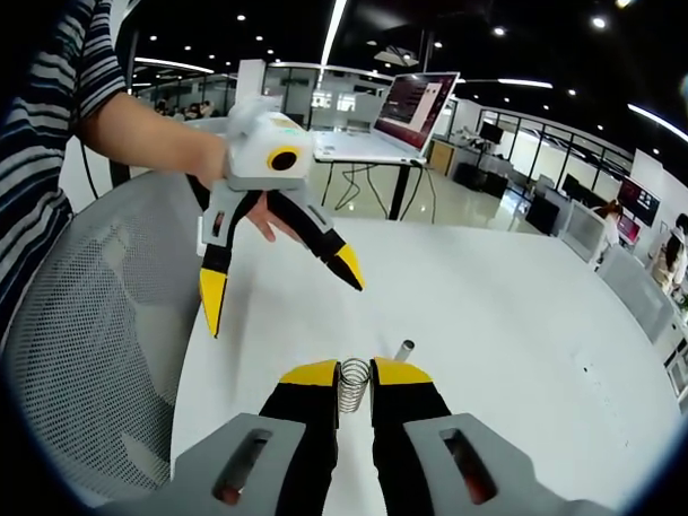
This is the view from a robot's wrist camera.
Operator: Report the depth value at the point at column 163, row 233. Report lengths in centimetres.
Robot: approx. 25.7 centimetres
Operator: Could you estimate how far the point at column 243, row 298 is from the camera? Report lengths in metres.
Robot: approx. 0.299 metres
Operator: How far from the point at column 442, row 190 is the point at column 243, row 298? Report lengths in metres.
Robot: approx. 4.216 metres
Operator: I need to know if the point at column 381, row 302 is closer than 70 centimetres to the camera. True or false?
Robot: true
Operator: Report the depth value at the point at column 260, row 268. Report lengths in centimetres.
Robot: approx. 35.6 centimetres
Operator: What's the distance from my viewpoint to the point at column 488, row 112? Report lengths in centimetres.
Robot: approx. 426.2 centimetres
